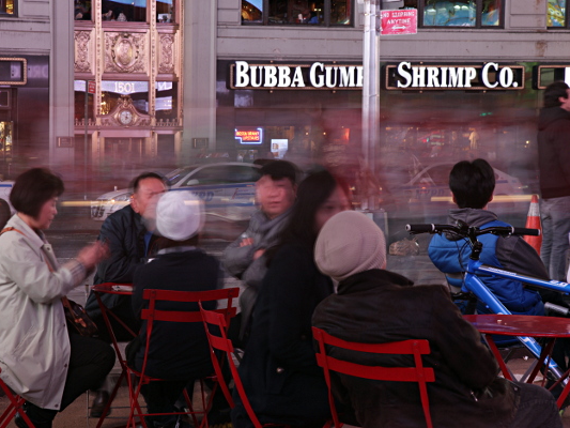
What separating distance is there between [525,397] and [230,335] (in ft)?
6.35

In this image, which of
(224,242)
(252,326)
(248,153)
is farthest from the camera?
(248,153)

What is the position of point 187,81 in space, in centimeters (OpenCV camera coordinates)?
(-217, -294, 1831)

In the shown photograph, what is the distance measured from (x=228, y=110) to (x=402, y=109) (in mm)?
3724

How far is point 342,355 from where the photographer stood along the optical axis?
8.91 feet

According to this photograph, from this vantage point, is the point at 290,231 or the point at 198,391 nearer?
the point at 290,231

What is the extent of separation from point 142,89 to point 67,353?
50.5 feet

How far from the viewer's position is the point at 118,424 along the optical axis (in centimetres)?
463

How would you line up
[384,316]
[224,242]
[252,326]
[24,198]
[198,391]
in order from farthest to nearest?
[224,242] → [198,391] → [24,198] → [252,326] → [384,316]

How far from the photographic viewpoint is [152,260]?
12.9 ft

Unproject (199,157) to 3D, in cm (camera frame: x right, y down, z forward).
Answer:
(-161, -106, 1547)

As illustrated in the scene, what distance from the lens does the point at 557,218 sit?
6453mm

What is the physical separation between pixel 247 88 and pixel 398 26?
7.68 meters

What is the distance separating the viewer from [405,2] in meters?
17.8

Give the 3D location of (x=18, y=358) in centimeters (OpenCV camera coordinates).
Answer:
(-115, 63, 356)

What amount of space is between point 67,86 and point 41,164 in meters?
2.03

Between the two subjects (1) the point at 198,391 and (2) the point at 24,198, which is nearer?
(2) the point at 24,198

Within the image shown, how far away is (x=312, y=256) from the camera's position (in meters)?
3.08

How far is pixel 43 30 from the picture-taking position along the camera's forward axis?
656 inches

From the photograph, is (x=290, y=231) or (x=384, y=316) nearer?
(x=384, y=316)

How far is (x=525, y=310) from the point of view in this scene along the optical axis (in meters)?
4.39

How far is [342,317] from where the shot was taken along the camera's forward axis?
108 inches

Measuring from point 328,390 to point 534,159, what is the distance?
34.8 ft
